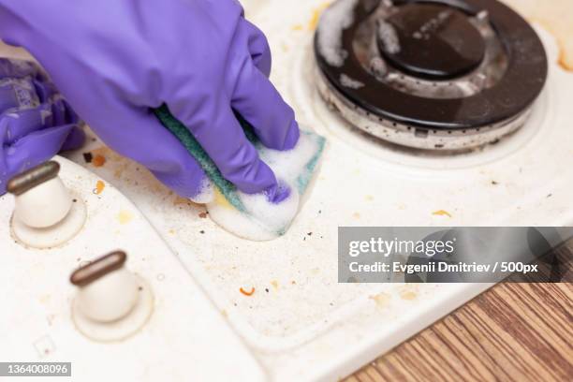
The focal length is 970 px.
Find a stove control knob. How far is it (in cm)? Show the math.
Position in the image: (110, 299)
Edge pixels: (102, 257), (117, 340)
Size in pixels = √((117 − 102)² + (340 − 257)²) = 84 px
Actual size ≈ 3.5 cm
Distance from the camera = focal length × actual size / size in pixels = 970 × 3.5 / 84 = 40.4 cm
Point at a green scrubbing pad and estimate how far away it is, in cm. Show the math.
Position in the image: (213, 168)
Edge pixels: (155, 114), (311, 176)
Size in pixels = √((311 − 155)² + (176 − 114)²) = 168 px
Actual size ≈ 7.8 cm
Distance from the camera = focal length × actual size / size in pixels = 970 × 7.8 / 168 = 45.0 cm
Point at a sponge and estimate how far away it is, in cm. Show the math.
Position in the image: (242, 202)
Edge pixels: (154, 110), (301, 195)
Size in pixels = √((301 − 154)² + (195 − 110)²) = 170 px
Actual size ≈ 8.3 cm
Distance from the camera = focal length × actual size / size in pixels = 970 × 8.3 / 170 = 47.4 cm
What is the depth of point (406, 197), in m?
0.50
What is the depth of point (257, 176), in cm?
45.7
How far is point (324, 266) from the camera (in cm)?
46.6
